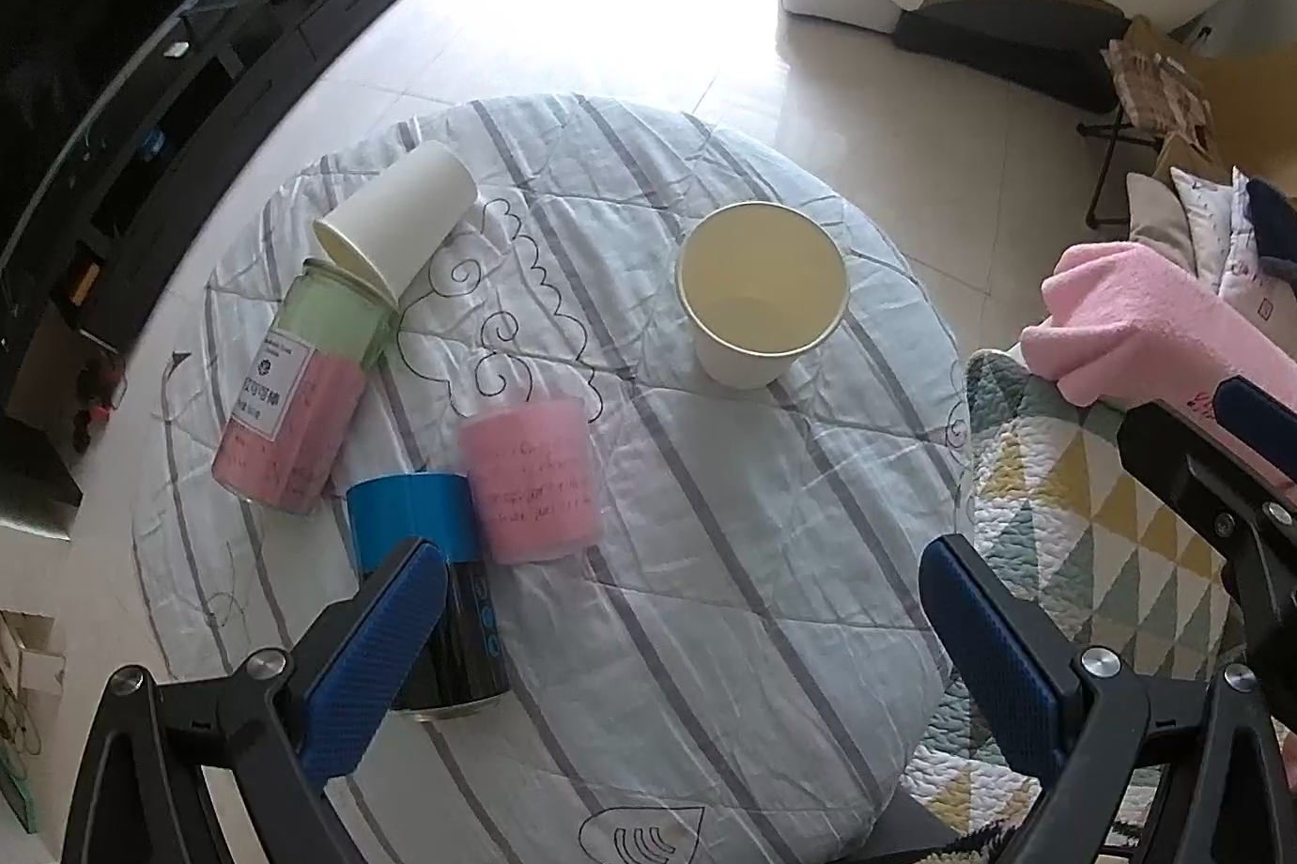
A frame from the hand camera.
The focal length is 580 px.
Which way should the gripper drift, left or right, to steer clear of the pink cloth @ (x=1132, y=330)? -> Left
Which side border of the image, left or right, has less space between it and the pink cloth @ (x=1132, y=330)? -> Right
If the pink cup @ (x=527, y=457) is handed over to where the white paper cup @ (x=762, y=279) sits, which way does it travel in the image, right or left? -> Right
Sliding the white paper cup @ (x=762, y=279) away from the pink cup @ (x=527, y=457)? Push it left or right, as the camera sees it? -> Right
